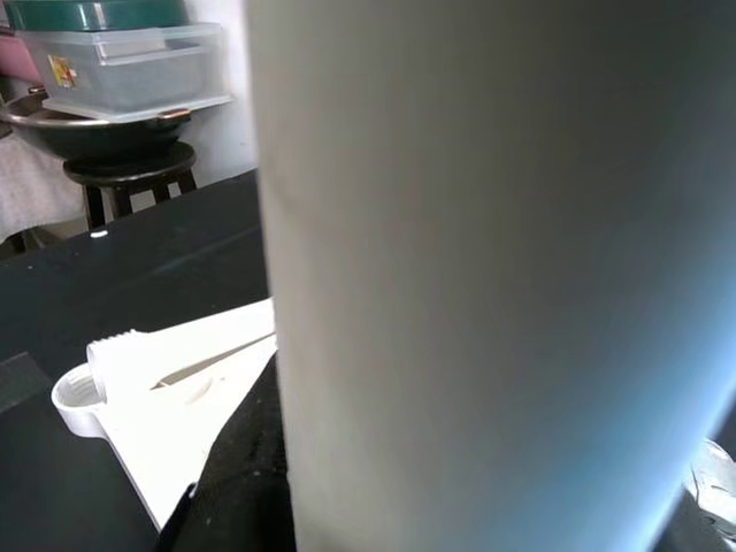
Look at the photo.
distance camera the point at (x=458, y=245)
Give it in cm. 4.9
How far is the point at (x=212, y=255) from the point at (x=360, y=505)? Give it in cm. 55.1
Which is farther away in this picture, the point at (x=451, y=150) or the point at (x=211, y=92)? point at (x=211, y=92)
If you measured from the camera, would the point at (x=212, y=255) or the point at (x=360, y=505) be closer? point at (x=360, y=505)
